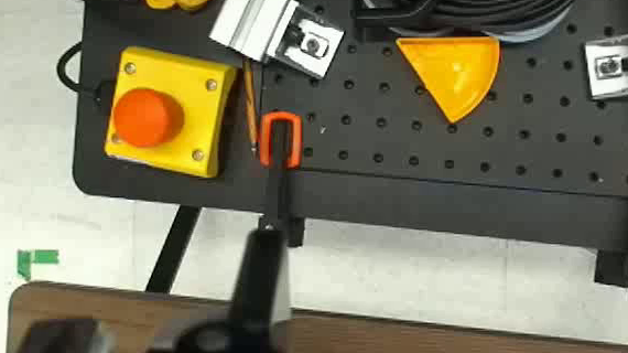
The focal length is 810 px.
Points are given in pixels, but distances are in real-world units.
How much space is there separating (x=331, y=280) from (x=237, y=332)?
121.4 cm

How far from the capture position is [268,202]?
0.594 metres

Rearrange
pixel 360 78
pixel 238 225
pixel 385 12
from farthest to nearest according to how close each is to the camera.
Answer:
pixel 238 225 → pixel 360 78 → pixel 385 12

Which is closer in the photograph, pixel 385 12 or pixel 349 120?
pixel 385 12

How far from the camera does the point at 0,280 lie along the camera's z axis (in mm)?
1445

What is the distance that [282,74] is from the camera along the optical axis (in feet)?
1.984

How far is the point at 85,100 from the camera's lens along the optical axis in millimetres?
632

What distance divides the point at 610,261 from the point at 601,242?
0.94 inches

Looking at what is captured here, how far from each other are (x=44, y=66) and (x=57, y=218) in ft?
0.852

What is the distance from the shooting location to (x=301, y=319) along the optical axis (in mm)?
612

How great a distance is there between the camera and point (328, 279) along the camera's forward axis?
132.3 cm

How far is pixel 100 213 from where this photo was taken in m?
1.408

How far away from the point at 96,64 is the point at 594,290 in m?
0.920

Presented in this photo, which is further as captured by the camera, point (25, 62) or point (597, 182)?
point (25, 62)

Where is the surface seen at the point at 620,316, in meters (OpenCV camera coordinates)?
(0.489, 0.222, 1.257)

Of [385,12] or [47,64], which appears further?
[47,64]

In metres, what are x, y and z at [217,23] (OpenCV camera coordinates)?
(-0.068, -0.108, 0.579)

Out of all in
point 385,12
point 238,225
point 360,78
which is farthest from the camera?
point 238,225

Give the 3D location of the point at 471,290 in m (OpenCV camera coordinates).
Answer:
(0.254, 0.184, 1.291)

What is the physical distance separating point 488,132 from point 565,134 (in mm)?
55

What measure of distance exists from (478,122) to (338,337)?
0.191 meters

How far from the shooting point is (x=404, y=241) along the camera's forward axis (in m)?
1.300

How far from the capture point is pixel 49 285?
25.40 inches
